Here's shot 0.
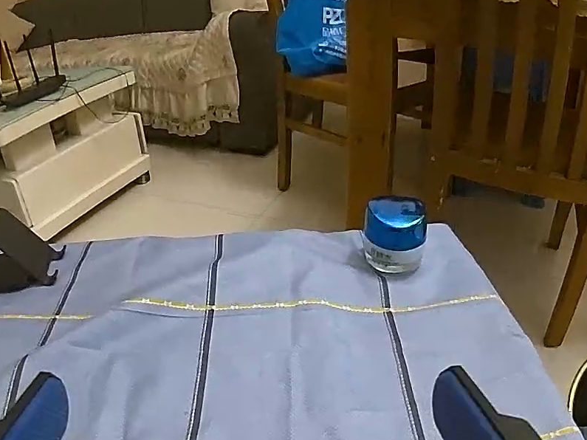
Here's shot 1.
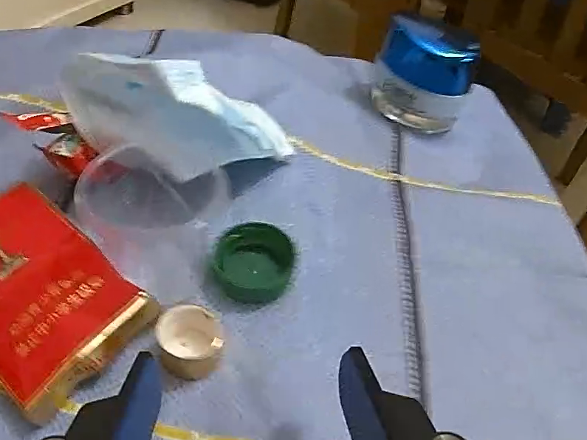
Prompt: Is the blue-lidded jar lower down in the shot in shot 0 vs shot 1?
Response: yes

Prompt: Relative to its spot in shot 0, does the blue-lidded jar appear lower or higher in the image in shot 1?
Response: higher

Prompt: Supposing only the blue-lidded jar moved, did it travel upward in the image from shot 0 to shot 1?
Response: yes

